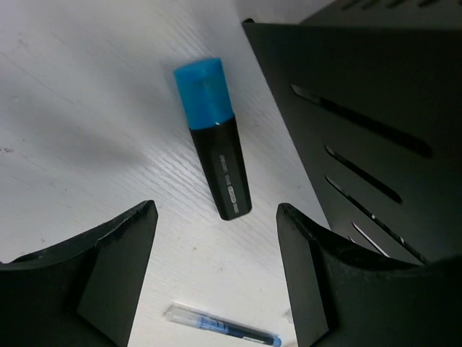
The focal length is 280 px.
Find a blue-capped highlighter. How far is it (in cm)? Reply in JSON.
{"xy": [214, 155], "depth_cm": 16.7}
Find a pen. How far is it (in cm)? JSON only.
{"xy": [221, 324], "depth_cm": 26.2}
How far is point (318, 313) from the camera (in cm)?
8.1
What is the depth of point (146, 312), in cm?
23.3
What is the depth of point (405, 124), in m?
0.08
